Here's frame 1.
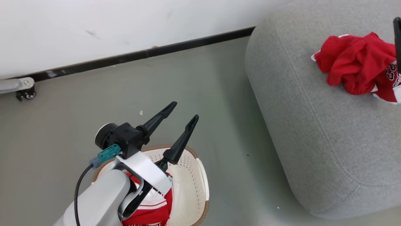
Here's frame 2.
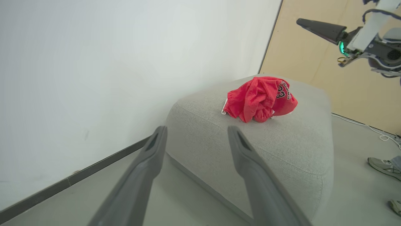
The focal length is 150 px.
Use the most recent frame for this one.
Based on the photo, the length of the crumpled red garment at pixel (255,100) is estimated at 0.197 m.
